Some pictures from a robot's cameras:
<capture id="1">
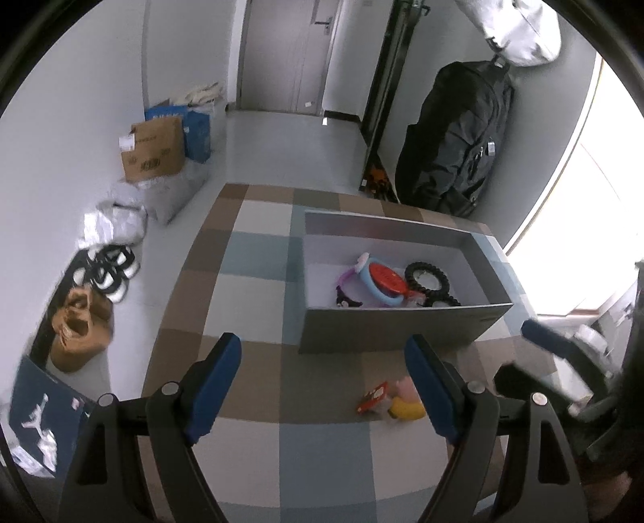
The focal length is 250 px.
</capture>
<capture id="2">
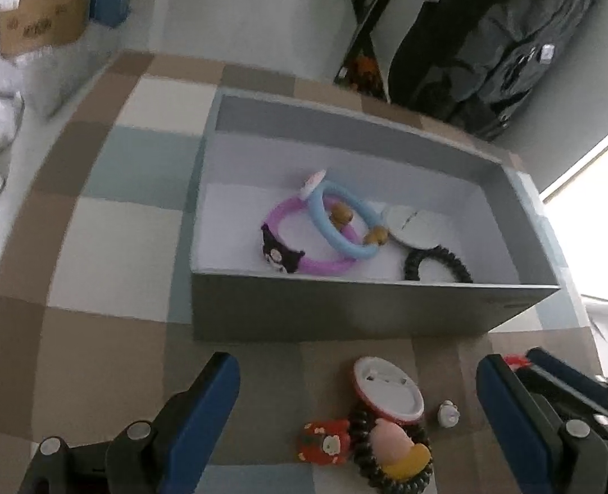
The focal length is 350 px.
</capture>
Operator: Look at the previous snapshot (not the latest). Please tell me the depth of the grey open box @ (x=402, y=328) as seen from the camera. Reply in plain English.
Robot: Approximately 6.5 inches.
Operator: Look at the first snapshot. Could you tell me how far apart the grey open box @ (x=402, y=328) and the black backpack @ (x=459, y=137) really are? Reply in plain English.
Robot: Around 17.9 inches.
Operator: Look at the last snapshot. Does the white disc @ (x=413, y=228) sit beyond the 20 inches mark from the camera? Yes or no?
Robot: no
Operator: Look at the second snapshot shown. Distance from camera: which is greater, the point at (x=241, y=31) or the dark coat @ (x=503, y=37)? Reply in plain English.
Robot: The point at (x=241, y=31).
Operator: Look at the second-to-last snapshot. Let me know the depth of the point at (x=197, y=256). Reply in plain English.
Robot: It's roughly 8.8 inches from the lens.
